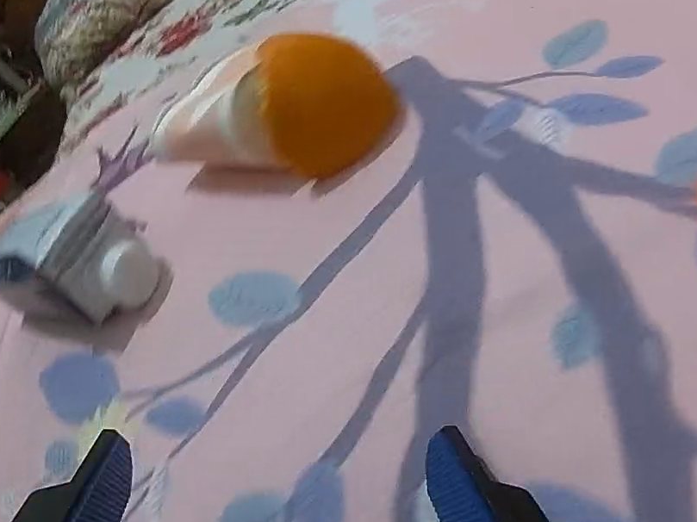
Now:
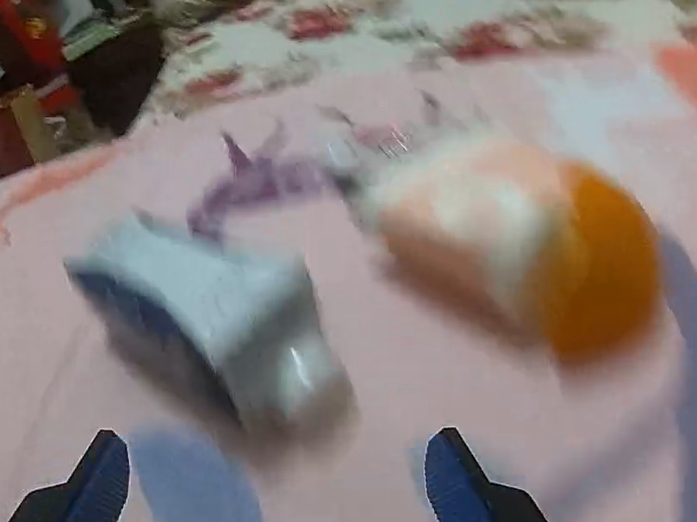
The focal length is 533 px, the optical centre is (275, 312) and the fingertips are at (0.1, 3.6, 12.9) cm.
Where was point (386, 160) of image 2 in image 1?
[175, 105]
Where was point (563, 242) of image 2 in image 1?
[259, 89]
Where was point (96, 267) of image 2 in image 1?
out of view
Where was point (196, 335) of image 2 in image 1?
[37, 265]
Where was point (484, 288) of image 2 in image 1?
[232, 155]
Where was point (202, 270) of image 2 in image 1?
[40, 222]
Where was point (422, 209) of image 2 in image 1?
[184, 124]
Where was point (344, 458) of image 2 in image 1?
[164, 314]
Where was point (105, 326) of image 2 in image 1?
[20, 311]
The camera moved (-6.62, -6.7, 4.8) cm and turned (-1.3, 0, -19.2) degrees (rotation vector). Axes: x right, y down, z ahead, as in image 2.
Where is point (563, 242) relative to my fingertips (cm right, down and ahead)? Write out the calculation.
In image 1: (259, 89)
Lens distortion: too large to triangulate
Estimated depth ≈ 14.6 cm
Right of the camera ≈ 8.9 cm
Down from the camera ≈ -2.2 cm
Offset = (right, down, depth) - fingertips = (8.9, -2.2, 14.6) - (0.1, 3.6, 12.9) = (8.8, -5.8, 1.7) cm
Would the fingertips close on that exact spot? no
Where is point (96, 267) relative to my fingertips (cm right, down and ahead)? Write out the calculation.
In image 1: out of view, so can't triangulate
Estimated depth ≈ 21.8 cm
Right of the camera ≈ -7.7 cm
Down from the camera ≈ -1.9 cm
Offset = (right, down, depth) - fingertips = (-7.7, -1.9, 21.8) - (0.1, 3.6, 12.9) = (-7.8, -5.5, 8.9) cm
Would the fingertips close on that exact spot? no
